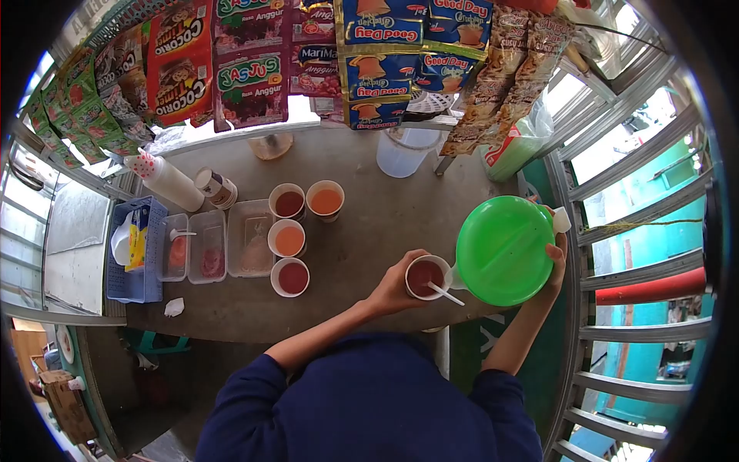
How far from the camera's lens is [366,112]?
11.31 inches

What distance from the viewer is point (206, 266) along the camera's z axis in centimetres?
49.4

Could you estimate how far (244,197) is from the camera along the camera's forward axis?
1.823ft

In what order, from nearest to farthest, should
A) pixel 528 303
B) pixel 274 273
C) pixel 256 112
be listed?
pixel 256 112
pixel 528 303
pixel 274 273

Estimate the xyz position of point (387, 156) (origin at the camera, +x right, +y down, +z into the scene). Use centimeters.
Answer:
(6.0, -18.1, 50.2)

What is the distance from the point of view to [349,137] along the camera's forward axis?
0.593m

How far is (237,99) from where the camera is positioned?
0.170 metres

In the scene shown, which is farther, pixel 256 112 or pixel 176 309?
pixel 176 309

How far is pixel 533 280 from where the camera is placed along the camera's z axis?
0.262 meters

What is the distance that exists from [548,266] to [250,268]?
1.890 feet

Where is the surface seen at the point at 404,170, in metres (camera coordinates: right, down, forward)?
(0.104, -0.159, 0.538)

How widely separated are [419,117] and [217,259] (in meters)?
0.531

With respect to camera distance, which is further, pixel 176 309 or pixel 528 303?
pixel 176 309

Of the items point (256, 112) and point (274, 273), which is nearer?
point (256, 112)

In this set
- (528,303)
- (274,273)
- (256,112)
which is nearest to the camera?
(256,112)

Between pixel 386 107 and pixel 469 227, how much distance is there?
0.653 ft

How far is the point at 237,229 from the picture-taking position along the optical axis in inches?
20.06

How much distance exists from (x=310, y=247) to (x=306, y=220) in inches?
2.51

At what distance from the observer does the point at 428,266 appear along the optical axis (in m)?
0.395

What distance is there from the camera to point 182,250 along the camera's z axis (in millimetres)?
494

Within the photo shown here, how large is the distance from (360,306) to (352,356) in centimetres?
8.1

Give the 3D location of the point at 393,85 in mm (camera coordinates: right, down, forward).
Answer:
(39, -176, 232)

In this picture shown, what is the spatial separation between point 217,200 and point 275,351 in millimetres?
377
